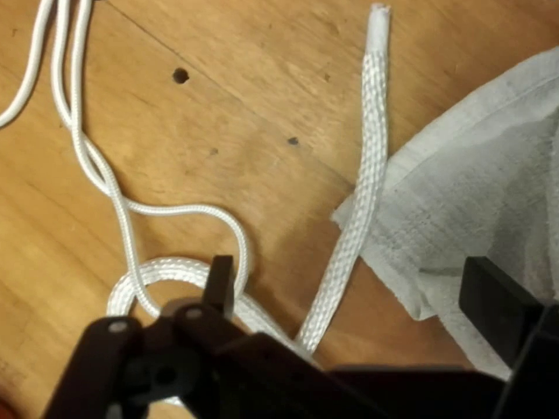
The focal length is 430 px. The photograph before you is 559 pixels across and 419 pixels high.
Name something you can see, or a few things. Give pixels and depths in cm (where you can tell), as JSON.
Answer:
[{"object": "crumpled grey-white towel", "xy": [476, 169], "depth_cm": 23.3}, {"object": "thinner white cord", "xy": [75, 87]}, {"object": "thick braided rope", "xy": [374, 110]}]

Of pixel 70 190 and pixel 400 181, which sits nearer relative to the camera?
pixel 400 181

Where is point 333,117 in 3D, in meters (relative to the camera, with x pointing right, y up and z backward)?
(0.030, 0.052, -0.243)

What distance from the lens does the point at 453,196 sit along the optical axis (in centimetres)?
23.6

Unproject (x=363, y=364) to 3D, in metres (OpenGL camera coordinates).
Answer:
(0.049, -0.090, -0.250)

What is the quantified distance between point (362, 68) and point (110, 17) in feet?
0.506

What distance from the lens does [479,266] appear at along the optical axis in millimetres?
148

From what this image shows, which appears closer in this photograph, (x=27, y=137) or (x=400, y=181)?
(x=400, y=181)

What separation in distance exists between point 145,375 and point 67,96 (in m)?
0.217

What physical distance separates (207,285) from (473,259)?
9.5 centimetres

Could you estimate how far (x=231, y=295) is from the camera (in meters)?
0.142

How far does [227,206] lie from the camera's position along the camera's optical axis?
0.838 feet

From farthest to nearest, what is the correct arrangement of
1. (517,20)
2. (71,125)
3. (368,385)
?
(71,125) → (517,20) → (368,385)

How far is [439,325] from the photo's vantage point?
243 mm

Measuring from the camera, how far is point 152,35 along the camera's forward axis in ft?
0.835

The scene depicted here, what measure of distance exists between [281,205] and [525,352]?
16.9 centimetres

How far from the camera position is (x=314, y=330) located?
242mm

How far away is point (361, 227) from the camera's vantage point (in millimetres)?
234
